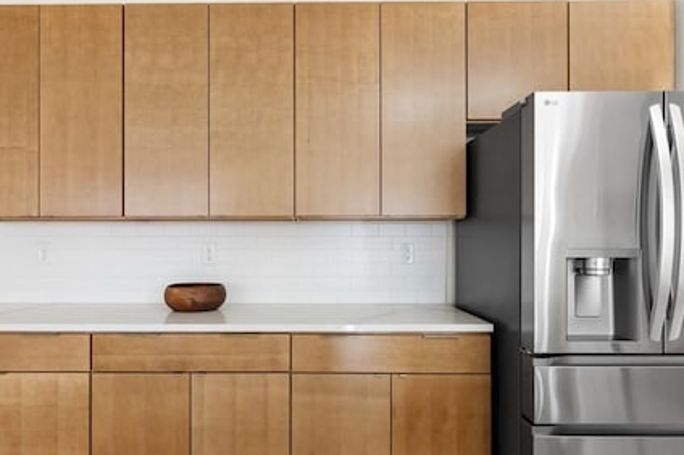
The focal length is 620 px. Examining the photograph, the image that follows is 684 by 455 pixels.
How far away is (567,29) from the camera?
2983mm

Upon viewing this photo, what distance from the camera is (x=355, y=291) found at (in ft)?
10.9

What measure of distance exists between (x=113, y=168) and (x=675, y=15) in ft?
9.01

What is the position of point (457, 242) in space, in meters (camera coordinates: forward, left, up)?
(3.30, -0.60, -0.08)

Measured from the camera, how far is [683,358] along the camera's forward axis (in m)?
2.16

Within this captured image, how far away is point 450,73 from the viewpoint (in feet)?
9.75

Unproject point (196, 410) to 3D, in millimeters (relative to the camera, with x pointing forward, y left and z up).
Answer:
(2520, 609, -763)

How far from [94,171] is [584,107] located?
7.06 ft

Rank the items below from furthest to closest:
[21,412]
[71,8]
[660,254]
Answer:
[71,8] > [21,412] > [660,254]

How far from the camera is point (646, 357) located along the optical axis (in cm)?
216

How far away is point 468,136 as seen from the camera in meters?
3.16

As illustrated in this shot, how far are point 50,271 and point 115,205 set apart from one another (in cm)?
71

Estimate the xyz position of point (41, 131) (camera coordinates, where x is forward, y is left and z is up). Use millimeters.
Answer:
(2893, 1440, 458)

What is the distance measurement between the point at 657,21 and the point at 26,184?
3.07m

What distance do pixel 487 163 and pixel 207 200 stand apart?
1303 millimetres

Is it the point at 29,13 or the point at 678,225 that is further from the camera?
the point at 29,13

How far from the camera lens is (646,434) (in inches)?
85.3

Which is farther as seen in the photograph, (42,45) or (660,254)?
(42,45)

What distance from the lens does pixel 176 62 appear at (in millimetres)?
2934

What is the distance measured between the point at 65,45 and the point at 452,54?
1844mm

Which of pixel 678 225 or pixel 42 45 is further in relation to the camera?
pixel 42 45

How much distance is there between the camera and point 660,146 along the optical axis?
2.08 m

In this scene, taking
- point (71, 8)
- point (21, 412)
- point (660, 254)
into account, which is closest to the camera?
point (660, 254)
